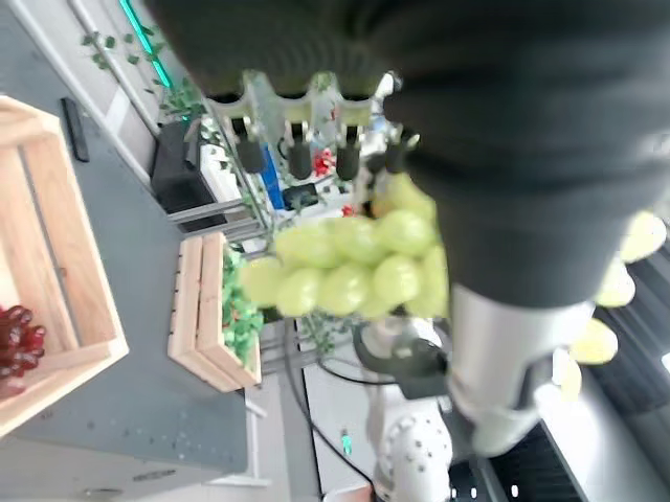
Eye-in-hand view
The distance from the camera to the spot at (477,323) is 9 centimeters.
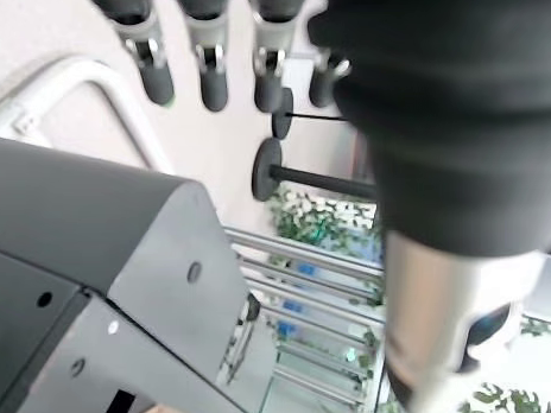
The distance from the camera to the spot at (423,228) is 8 centimeters.
